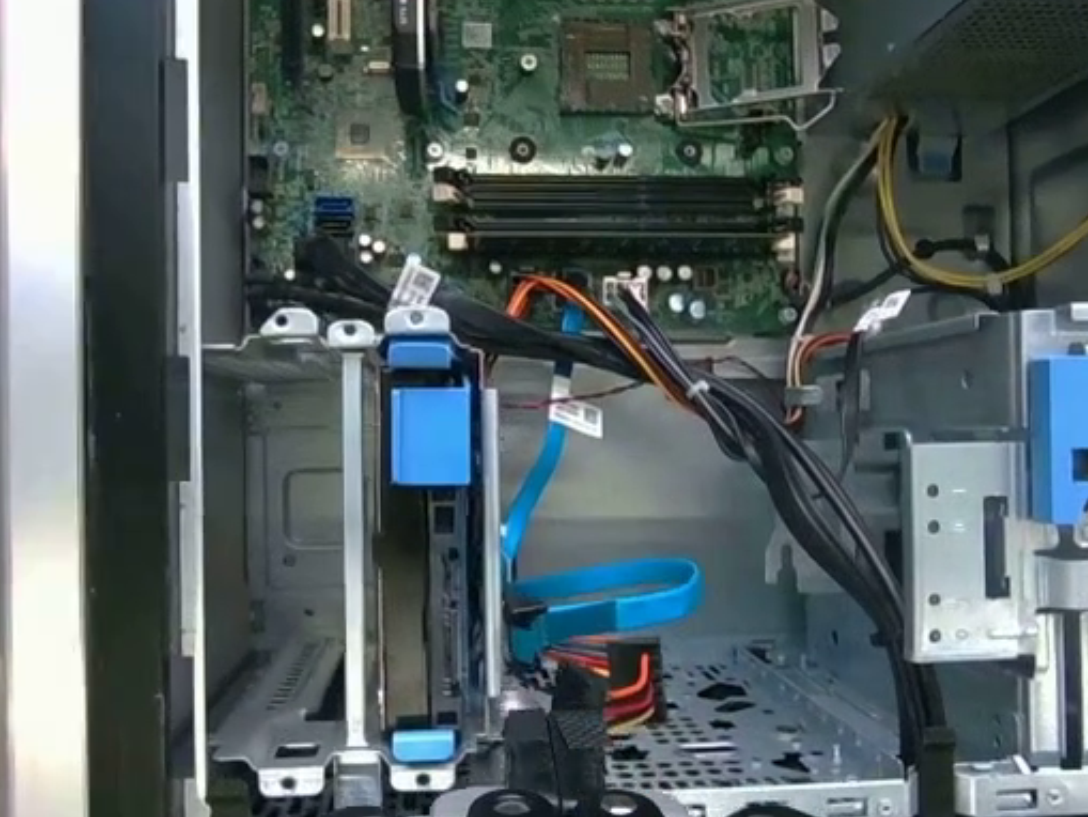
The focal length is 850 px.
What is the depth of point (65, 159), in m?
0.379
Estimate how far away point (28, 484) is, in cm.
37.5
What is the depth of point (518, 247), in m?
0.360
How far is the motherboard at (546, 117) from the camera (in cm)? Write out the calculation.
True size ≈ 24.1 cm
Edges: (249, 117), (800, 117)
Size in the image = 800 - 249 = 551 px
Distance from the camera = focal length · true size / size in the image = 850 · 24.1 / 551 = 37.2 cm
